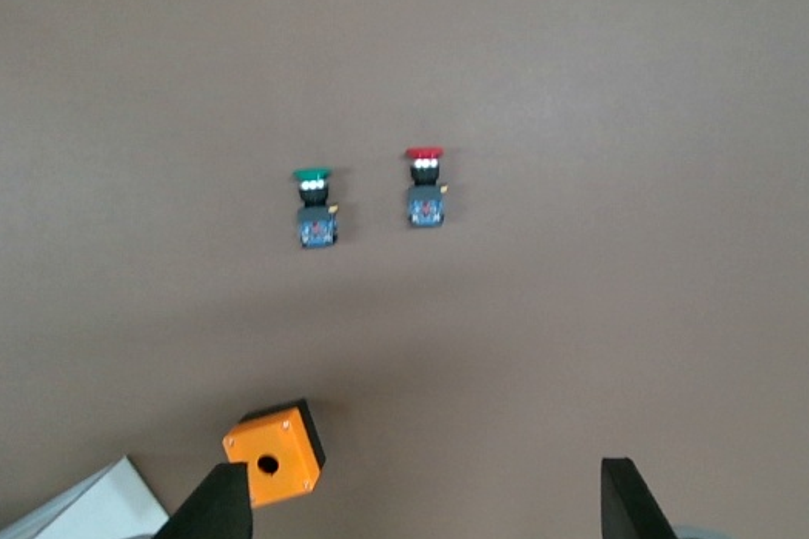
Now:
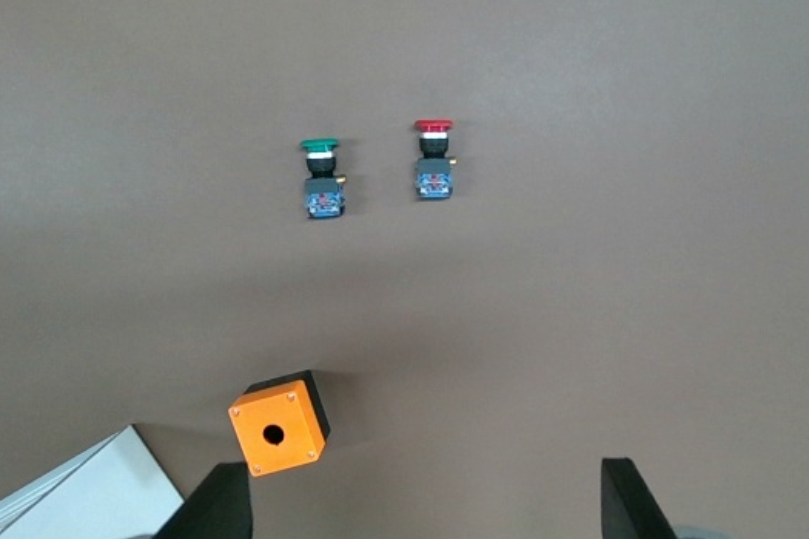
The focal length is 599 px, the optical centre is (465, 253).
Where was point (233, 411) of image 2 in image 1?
[227, 442]
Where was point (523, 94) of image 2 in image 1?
[512, 121]
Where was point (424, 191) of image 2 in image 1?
[416, 218]
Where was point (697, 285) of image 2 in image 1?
[690, 307]
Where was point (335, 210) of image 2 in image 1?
[327, 238]
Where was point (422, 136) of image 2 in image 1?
[413, 164]
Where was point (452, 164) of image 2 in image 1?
[443, 190]
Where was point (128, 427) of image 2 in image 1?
[123, 458]
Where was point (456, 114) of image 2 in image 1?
[447, 142]
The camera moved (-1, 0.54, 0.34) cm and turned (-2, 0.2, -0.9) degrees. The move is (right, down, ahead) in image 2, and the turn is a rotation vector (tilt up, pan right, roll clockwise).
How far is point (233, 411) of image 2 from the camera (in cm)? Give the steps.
Same point in image 1: (227, 442)
Lens distortion: small
Corrected for the turn = (227, 442) rotated by (2, -0.2, 0.9) degrees = (224, 416)
Shift in x = 224 - 233 = -9 px, too small to triangulate
Depth ~ 60.6 cm
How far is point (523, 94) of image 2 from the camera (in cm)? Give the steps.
Same point in image 1: (512, 121)
Lens distortion: small
Corrected for the turn = (512, 121) rotated by (2, -0.2, 0.9) degrees = (513, 100)
Shift in x = 513 - 523 = -10 px
Pixels from centre = 513 - 465 = 48 px
Depth = (focal length * move right - pixels from centre * move ahead) / shift = (599 * (-1) - 48 * 0.34) / (-10) = (-599 - 16.32) / (-10) = -615.32 / (-10) = 61.5 cm
